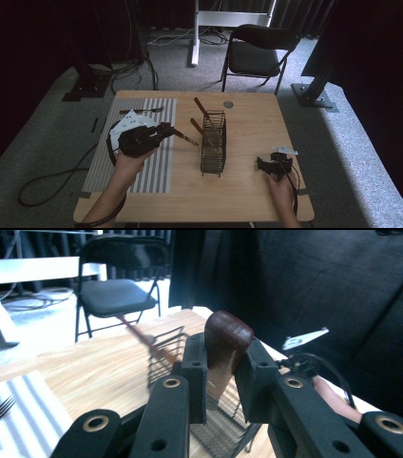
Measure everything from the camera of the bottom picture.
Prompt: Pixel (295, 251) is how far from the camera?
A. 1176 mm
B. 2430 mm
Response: A

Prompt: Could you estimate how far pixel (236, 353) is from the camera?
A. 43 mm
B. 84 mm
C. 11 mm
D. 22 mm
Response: B

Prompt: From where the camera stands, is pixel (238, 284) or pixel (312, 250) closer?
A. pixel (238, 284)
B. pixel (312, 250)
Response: B

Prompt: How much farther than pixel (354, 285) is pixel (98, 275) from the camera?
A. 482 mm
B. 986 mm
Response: B

